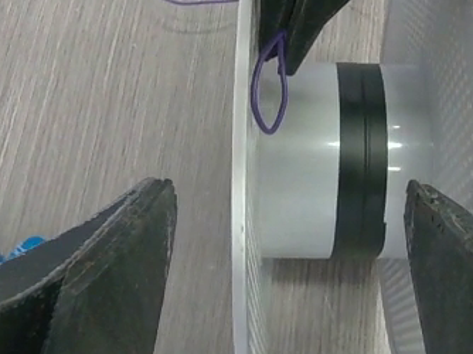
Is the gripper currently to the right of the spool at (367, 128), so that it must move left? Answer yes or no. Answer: No.
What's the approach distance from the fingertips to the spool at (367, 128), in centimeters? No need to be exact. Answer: 4 centimeters.
